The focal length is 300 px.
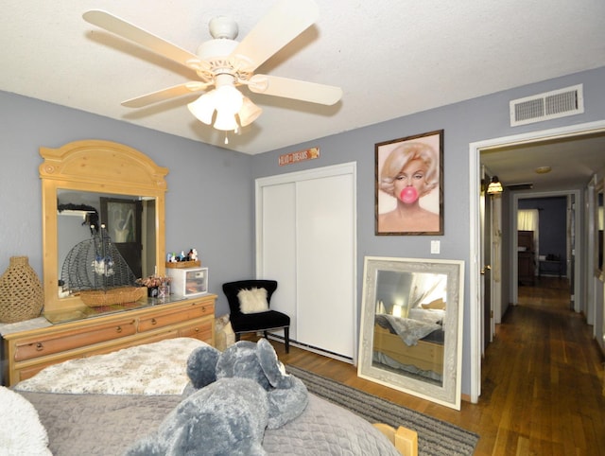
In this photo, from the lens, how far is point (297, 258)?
371cm

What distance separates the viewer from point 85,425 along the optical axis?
116 cm

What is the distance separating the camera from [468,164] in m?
2.47

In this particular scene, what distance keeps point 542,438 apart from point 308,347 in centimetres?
220

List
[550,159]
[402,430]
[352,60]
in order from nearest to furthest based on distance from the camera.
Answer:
[402,430], [352,60], [550,159]

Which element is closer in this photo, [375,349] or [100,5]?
[100,5]

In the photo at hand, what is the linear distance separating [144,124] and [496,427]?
12.9 ft

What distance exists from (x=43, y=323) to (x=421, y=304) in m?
2.94

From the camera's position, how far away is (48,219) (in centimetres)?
241

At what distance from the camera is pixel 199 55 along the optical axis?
1.39 metres

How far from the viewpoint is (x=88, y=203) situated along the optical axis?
2.65 m

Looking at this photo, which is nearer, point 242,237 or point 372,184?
point 372,184

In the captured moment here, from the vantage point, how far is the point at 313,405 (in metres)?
1.29

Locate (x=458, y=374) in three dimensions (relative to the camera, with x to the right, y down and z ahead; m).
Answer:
(1.24, 1.16, 2.38)

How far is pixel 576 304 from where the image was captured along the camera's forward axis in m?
5.23

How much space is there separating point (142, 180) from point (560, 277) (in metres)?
11.1

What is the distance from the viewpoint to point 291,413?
1.16m

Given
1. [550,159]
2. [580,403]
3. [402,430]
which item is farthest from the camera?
[550,159]

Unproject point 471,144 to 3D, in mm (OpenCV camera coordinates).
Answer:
(1385, -687, 2453)

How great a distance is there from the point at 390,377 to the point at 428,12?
2717 millimetres

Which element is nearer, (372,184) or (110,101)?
(110,101)

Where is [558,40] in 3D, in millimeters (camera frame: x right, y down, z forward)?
(1448, -1063, 1692)

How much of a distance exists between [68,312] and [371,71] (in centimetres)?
295
